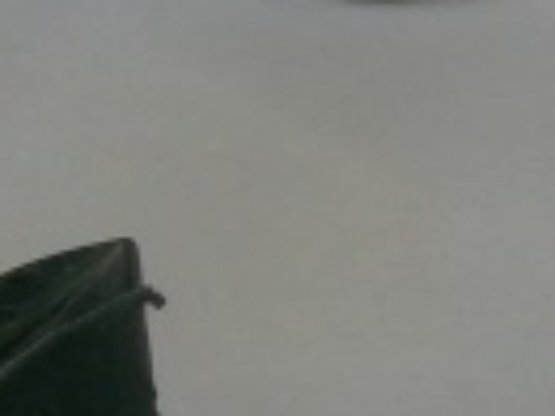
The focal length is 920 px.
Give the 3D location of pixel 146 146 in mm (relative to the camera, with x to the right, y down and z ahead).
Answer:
(-35, -17, 277)

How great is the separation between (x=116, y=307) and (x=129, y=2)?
28.0 centimetres

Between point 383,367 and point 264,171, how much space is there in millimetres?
80

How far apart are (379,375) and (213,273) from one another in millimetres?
53

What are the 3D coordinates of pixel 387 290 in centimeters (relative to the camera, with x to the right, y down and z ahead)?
(2.6, 1.9, 21.5)

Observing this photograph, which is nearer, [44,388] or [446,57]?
[44,388]

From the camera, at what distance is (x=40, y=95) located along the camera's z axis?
30.6cm

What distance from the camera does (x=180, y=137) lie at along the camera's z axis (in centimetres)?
27.7

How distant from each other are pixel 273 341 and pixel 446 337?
0.038 metres

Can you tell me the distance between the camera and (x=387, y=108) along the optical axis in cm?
27.4

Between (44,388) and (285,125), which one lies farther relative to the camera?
(285,125)

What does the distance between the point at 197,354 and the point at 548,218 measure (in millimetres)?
91

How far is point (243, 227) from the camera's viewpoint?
0.242 meters

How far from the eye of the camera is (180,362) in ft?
0.688

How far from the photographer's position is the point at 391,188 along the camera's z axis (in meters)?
0.244

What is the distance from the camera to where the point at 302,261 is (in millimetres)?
228

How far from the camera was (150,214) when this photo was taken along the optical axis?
0.829 feet

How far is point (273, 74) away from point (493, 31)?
74 mm

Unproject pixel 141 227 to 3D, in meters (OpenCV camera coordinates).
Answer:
(-0.033, 0.005, 0.249)

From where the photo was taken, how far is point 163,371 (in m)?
0.207
